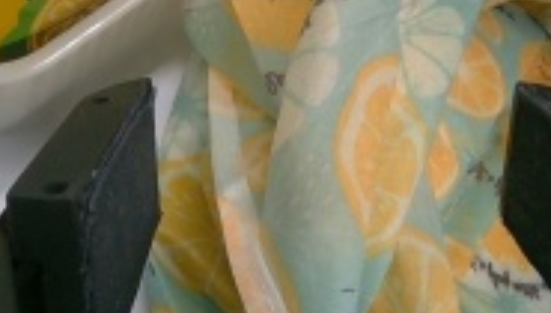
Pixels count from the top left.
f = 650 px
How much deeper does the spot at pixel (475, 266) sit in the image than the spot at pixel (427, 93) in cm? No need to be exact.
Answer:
6 cm.
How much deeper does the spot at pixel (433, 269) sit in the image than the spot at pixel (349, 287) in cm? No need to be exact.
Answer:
3 cm.
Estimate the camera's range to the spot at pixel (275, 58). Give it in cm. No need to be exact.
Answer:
16 cm.
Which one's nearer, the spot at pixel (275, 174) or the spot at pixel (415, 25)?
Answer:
The spot at pixel (275, 174).
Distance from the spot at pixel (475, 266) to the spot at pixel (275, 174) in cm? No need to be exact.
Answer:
12 cm.
